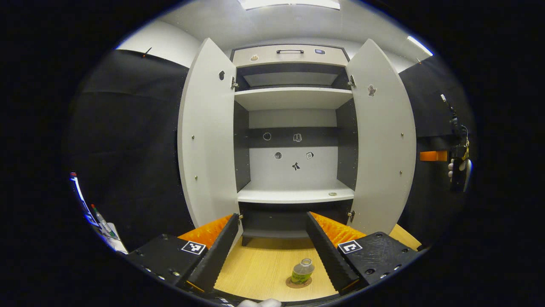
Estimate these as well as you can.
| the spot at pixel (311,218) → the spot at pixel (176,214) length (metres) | 1.00 |
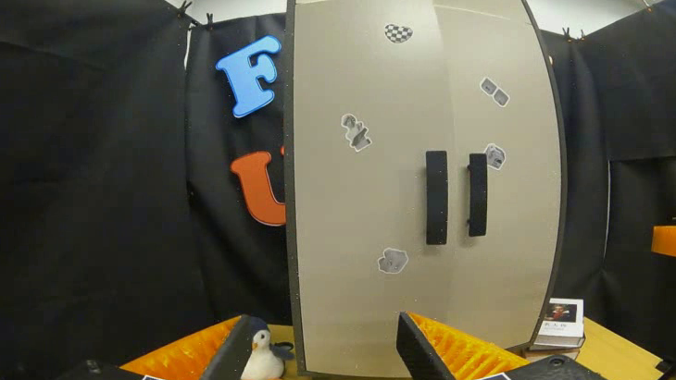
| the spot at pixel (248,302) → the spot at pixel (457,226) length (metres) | 0.95 |
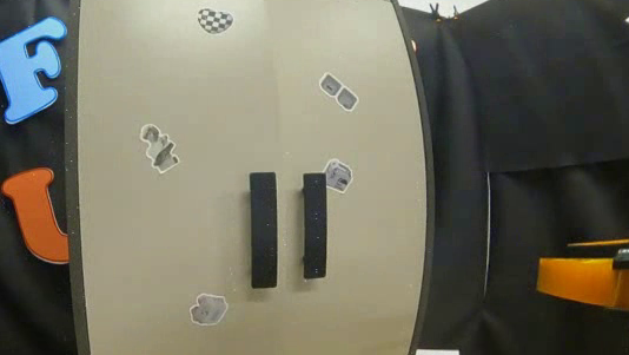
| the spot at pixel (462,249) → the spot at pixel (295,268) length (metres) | 0.92 |
